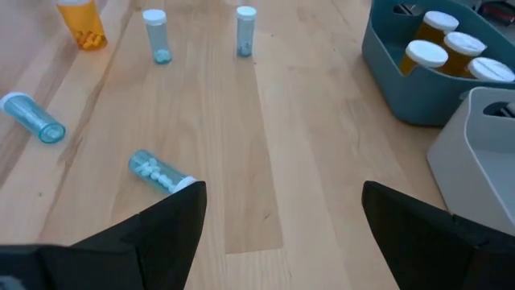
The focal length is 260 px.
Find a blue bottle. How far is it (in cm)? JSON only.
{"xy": [18, 105], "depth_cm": 24.9}
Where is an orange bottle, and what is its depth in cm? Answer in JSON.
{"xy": [79, 12], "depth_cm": 31.5}
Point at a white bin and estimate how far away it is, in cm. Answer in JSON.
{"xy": [471, 154], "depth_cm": 22.1}
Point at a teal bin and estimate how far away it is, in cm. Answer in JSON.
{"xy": [422, 93], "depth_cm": 27.7}
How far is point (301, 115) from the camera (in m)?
0.31
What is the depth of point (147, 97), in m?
0.31
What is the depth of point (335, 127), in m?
0.30
